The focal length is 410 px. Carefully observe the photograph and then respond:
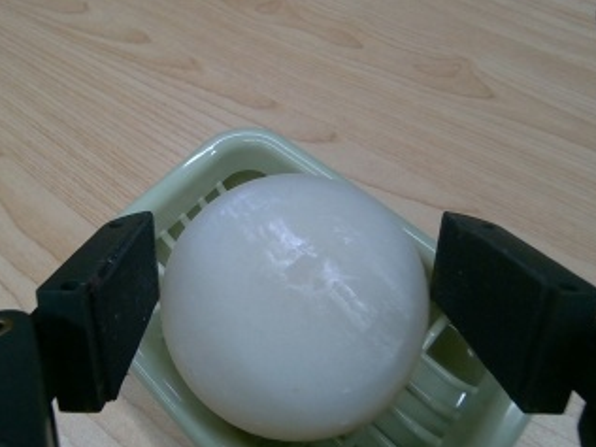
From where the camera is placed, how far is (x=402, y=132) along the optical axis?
0.18m

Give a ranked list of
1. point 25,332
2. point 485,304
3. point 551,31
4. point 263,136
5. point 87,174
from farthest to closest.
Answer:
1. point 551,31
2. point 87,174
3. point 263,136
4. point 485,304
5. point 25,332

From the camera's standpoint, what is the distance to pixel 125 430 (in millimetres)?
125

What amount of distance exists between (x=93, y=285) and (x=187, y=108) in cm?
14.0

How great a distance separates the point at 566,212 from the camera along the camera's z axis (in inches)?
6.62

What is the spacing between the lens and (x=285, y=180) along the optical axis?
0.358 ft

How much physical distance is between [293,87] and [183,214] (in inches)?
3.67

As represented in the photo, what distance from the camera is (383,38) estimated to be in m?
0.21

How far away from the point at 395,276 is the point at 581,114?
15.3cm

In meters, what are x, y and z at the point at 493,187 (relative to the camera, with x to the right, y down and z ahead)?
(0.078, -0.014, 0.173)

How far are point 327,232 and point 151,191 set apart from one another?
0.211 ft

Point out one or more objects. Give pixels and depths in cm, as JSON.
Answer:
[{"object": "white ball", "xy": [295, 306], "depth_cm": 9.0}, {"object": "pale green slotted dish", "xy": [466, 393], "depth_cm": 11.9}]

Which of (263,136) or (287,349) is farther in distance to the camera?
(263,136)

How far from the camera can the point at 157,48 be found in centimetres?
20.9

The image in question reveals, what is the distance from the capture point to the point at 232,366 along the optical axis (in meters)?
0.09

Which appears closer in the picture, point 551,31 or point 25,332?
point 25,332

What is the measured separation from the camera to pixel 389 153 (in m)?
0.18

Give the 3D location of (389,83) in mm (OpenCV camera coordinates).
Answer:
(43, -66, 199)
